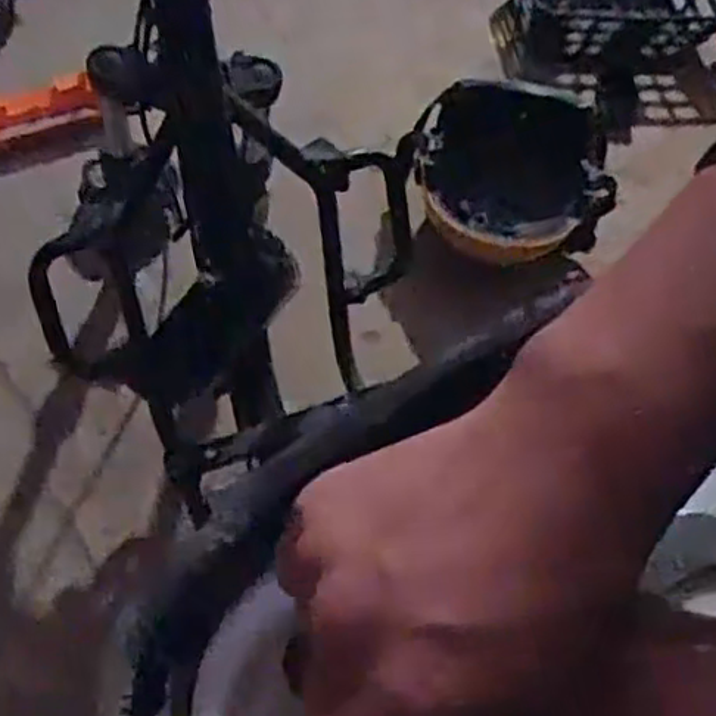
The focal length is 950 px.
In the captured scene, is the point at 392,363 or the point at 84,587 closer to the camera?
the point at 84,587

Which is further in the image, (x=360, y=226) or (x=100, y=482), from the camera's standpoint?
(x=360, y=226)

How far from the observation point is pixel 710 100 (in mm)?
1400

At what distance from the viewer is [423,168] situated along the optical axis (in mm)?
1148

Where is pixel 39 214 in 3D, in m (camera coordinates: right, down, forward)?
(-0.454, -0.205, 1.312)

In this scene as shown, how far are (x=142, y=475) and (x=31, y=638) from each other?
0.644ft

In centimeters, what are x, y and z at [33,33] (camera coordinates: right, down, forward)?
(-55.6, -55.8, 157.7)

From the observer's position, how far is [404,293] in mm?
1109

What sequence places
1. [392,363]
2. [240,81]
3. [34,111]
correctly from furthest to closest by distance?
[34,111] > [392,363] > [240,81]

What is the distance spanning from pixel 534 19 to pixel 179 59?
78.7cm

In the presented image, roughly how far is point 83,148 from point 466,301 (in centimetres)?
55.8

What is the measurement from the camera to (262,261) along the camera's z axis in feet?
2.89

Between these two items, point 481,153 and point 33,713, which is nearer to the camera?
point 33,713

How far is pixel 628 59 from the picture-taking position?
1.41m

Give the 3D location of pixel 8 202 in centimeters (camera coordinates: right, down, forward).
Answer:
(-48.9, -21.8, 128.5)

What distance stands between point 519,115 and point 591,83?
0.900ft

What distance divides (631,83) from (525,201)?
35.1 cm

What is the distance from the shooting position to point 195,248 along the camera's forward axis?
2.788ft

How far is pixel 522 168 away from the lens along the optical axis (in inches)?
46.40

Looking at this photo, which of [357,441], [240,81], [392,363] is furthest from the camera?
[392,363]

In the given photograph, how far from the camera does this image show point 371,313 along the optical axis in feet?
3.59

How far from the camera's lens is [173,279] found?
2.810 ft
